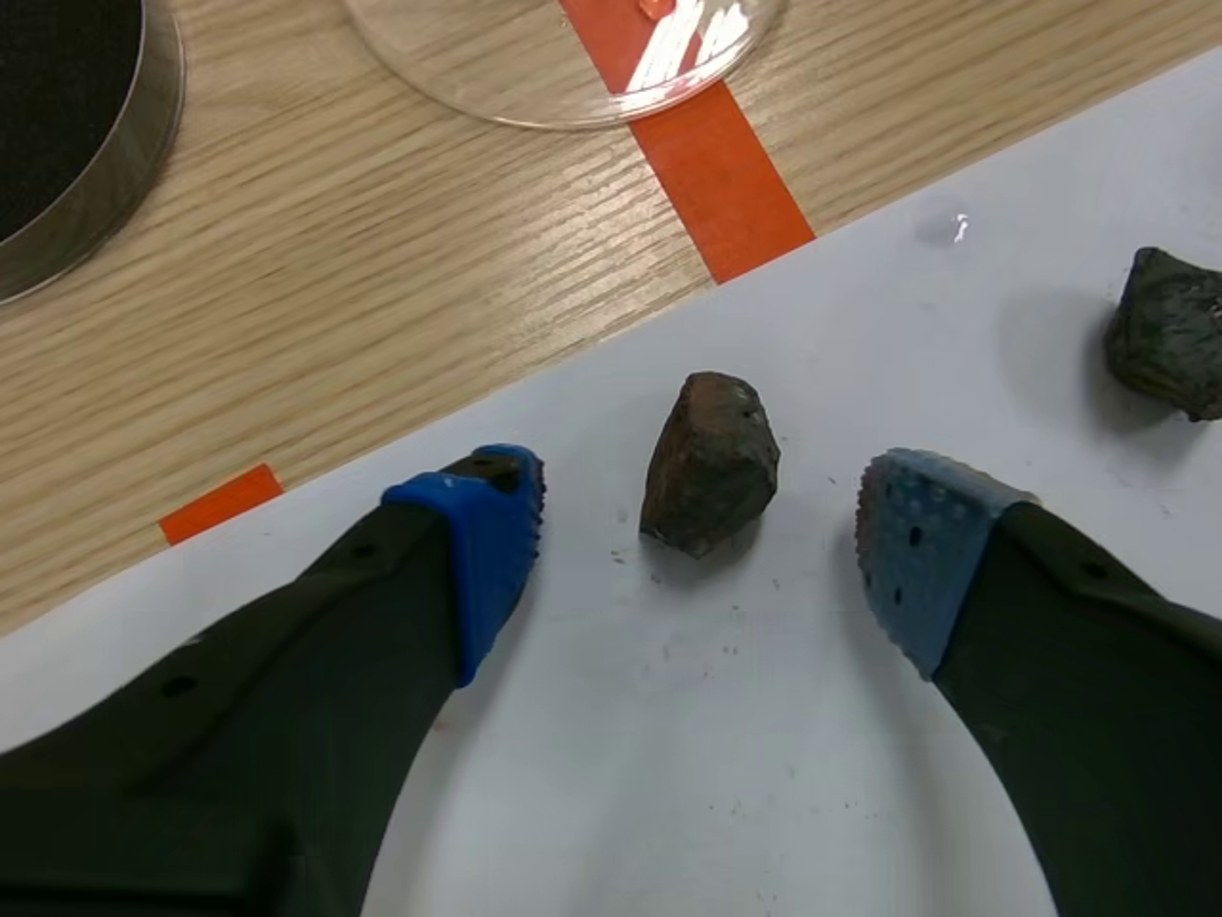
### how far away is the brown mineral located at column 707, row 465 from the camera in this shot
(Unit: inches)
4.2 in

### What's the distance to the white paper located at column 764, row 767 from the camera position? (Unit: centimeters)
11.9 cm

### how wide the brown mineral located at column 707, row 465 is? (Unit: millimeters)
19 mm

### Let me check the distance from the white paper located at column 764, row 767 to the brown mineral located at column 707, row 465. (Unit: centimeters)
5.0 cm

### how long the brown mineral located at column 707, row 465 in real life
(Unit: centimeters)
2.7 cm

